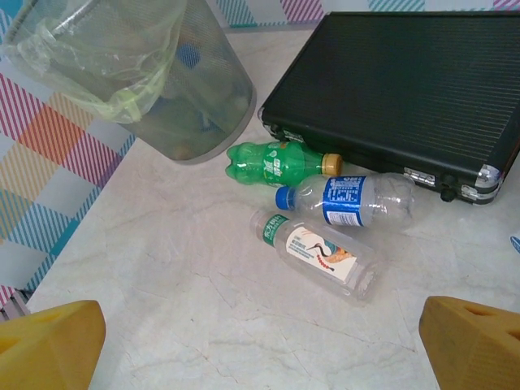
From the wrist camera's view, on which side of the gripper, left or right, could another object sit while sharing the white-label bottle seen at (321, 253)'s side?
right
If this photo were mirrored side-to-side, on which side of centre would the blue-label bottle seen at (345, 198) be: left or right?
left
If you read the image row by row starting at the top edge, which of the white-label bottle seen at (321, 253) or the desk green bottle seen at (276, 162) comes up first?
the desk green bottle
